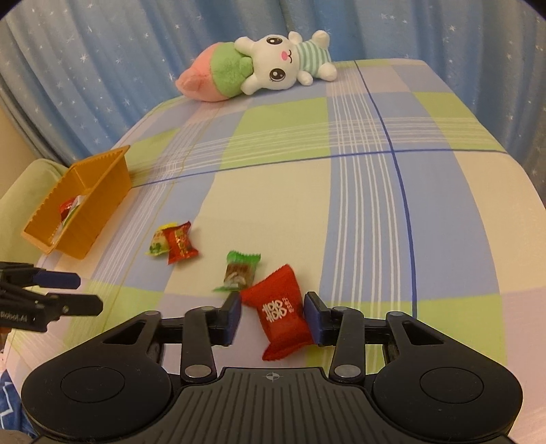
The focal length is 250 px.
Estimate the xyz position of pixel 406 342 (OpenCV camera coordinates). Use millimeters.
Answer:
(41, 32, 66)

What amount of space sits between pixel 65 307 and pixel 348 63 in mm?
670

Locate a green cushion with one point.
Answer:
(24, 192)

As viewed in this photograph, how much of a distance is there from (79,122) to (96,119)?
10.2 cm

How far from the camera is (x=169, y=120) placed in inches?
21.48

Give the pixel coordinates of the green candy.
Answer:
[241,271]

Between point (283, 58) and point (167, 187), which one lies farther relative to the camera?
point (283, 58)

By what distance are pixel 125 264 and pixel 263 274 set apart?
0.184 meters

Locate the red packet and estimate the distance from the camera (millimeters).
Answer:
(279, 307), 148 millimeters

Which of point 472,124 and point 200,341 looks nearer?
point 200,341

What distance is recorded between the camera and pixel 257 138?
35.1cm

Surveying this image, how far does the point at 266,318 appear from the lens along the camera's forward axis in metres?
0.148

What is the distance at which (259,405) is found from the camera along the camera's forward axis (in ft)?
0.151

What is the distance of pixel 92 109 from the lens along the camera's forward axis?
0.846m

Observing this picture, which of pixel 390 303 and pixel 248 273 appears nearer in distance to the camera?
pixel 390 303

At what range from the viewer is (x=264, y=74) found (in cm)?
41.7

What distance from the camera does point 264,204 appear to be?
0.869ft

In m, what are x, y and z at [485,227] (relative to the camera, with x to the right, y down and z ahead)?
(0.190, -0.008, 0.169)

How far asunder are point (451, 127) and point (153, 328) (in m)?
0.374

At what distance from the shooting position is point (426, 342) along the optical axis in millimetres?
68
